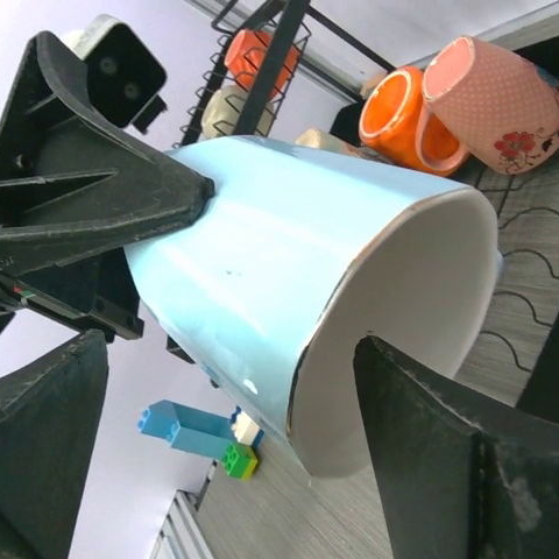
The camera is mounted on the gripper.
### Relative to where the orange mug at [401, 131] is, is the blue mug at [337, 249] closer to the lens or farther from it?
closer

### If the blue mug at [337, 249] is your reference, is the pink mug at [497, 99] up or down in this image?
up

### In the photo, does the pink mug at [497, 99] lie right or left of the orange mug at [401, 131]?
right

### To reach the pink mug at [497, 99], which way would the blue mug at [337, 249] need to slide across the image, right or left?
right

